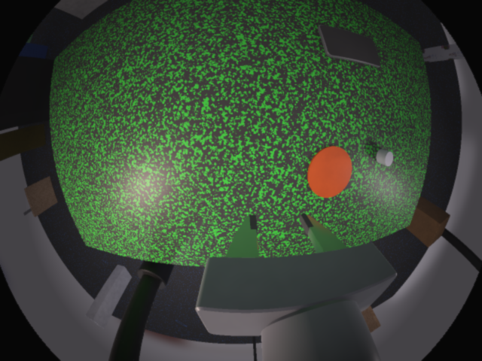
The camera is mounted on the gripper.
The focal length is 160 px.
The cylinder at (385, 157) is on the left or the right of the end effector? right
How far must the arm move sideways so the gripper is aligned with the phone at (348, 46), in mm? right: 152mm
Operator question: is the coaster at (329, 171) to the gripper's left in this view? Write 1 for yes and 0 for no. 0
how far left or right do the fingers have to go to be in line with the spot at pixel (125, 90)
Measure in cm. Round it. left: 24cm
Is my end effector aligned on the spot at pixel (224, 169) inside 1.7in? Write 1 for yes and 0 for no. 0
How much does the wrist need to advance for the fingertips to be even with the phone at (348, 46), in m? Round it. 0.10m
